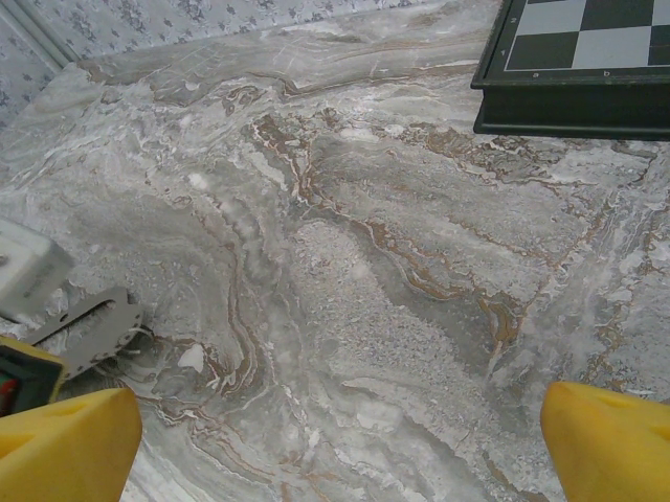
the way the chessboard at pixel (561, 56) has to move sideways to be horizontally centred in the shot: left.
As viewed by the camera, the gripper fingers sit, relative to the black-and-white checkered board at pixel (561, 33), on the left.
